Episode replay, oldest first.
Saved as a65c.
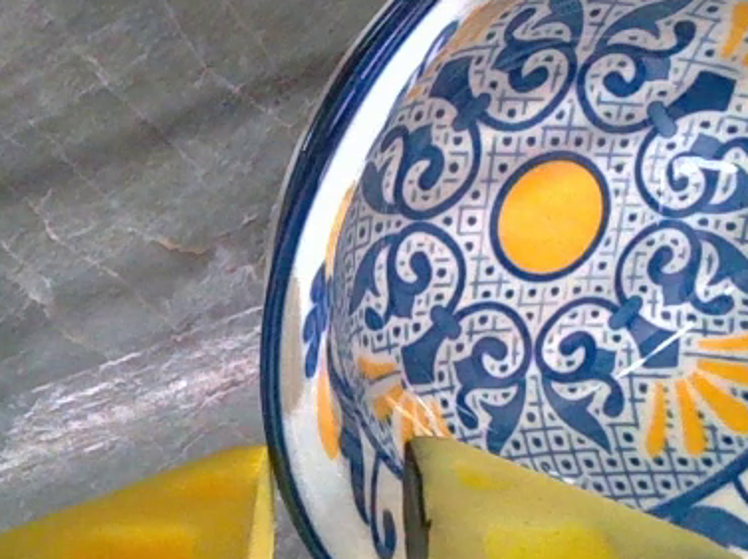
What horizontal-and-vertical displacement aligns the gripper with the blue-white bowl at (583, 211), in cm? right: 4.3 cm, then up: 0.7 cm
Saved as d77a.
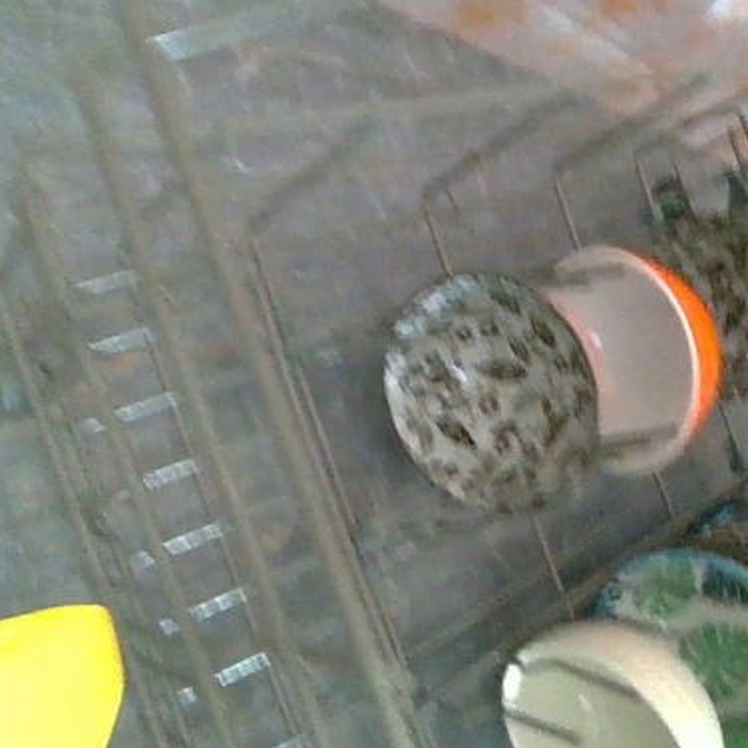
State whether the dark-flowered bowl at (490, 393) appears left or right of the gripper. right
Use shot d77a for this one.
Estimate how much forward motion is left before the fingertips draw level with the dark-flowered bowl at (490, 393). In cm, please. around 29.0 cm
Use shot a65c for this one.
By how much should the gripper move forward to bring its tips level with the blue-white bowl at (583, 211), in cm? around 5.6 cm
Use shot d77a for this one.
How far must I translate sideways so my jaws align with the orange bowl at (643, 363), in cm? right: 9.2 cm
